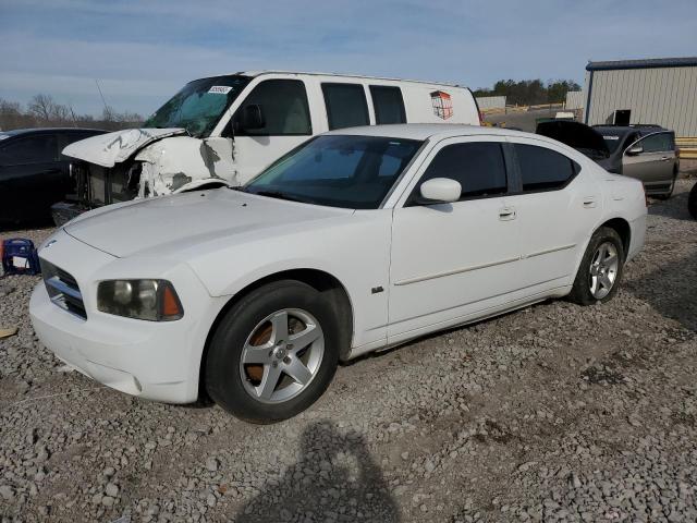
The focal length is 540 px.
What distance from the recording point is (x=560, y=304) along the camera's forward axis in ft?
16.4

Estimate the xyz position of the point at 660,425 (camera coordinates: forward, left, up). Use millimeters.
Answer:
(3076, -1762, -926)

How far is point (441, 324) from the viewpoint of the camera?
3658 millimetres

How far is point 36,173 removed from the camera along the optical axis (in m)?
8.01

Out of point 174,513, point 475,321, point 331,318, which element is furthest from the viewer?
point 475,321

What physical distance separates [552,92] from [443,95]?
242 feet

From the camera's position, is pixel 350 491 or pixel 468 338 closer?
pixel 350 491

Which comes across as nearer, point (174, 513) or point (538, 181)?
point (174, 513)

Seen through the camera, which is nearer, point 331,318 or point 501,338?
point 331,318

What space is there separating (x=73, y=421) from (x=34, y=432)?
19 cm

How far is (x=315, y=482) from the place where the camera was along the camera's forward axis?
259 centimetres

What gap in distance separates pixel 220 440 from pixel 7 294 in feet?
11.3

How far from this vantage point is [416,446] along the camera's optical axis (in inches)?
113

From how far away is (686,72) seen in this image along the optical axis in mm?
20234

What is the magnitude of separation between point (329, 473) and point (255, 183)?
2.24 metres

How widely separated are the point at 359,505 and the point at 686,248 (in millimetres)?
6628

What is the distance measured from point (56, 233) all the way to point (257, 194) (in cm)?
129

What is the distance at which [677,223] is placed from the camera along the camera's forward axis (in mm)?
9008

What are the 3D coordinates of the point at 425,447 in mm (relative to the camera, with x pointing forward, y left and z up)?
(2869, -404, -978)

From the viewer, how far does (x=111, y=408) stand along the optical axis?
315cm

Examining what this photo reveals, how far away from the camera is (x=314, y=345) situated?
10.2 ft

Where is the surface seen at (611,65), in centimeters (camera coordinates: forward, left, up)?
(2136, -1031, 767)

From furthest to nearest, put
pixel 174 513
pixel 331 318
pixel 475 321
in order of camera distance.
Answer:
pixel 475 321
pixel 331 318
pixel 174 513
